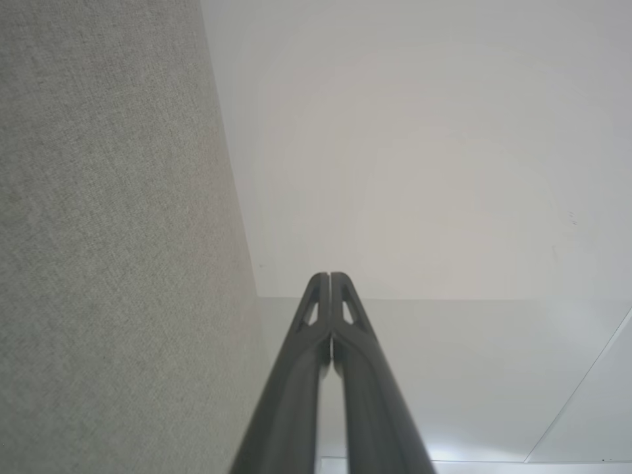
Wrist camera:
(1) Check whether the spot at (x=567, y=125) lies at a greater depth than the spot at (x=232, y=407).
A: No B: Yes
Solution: B
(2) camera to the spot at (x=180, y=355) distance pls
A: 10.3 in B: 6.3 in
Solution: A
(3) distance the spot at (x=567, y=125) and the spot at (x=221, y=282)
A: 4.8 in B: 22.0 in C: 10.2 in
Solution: B
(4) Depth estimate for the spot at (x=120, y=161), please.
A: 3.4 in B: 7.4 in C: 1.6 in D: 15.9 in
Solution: B
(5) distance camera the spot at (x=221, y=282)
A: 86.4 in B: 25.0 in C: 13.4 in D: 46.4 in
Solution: C
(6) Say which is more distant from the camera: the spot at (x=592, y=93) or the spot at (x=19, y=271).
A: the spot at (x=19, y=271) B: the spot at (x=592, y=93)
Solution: B
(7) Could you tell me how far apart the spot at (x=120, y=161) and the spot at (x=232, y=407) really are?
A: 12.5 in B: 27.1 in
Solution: A
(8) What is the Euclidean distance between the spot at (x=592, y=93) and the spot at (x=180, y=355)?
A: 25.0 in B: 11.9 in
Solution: A
